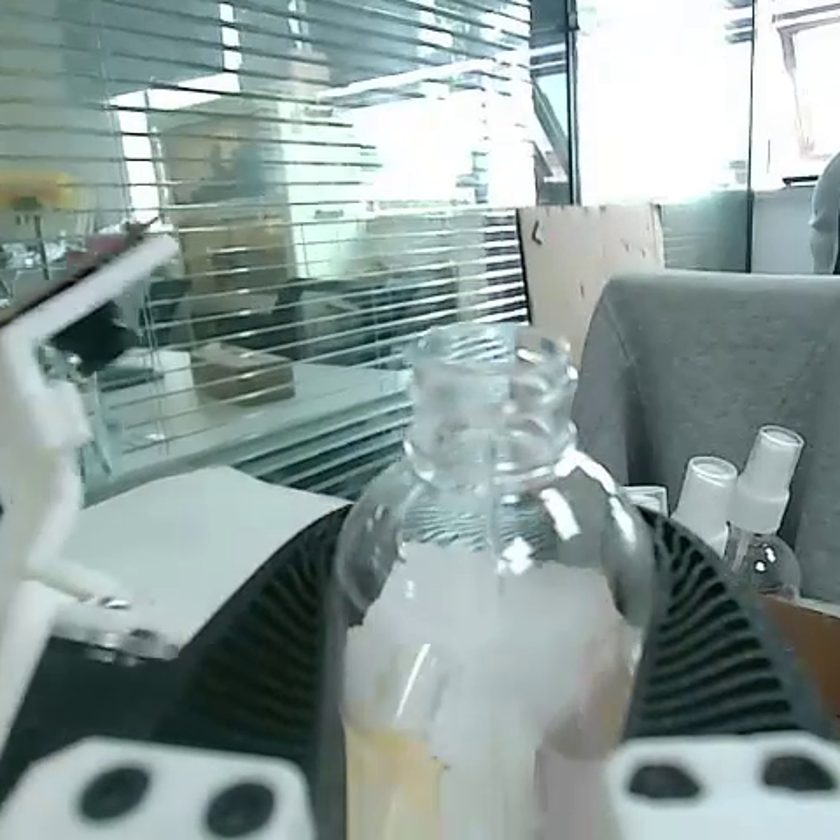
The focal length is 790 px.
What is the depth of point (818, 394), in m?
0.464
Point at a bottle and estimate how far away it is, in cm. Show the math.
Pixel: (496, 555)
Edge pixels: (336, 581), (653, 581)
Size in the image = 653 - 336 = 317 px
Actual size ≈ 4.4 cm
Depth = focal length × actual size / size in the image = 790 × 4.4 / 317 = 11.0 cm
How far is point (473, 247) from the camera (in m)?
1.217
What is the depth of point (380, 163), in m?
1.048
